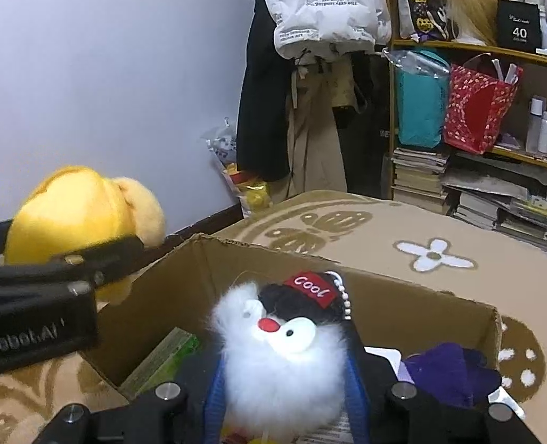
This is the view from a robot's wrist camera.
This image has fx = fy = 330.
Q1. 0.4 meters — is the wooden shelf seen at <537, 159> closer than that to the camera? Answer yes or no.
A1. No.

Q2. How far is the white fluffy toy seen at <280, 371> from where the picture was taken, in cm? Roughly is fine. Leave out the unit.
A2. 9

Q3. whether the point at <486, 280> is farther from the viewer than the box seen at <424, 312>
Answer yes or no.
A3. Yes.

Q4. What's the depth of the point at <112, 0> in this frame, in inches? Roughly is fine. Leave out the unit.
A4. 32

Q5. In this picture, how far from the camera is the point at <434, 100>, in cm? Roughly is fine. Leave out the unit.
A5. 88

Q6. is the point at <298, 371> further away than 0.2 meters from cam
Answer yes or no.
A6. No.

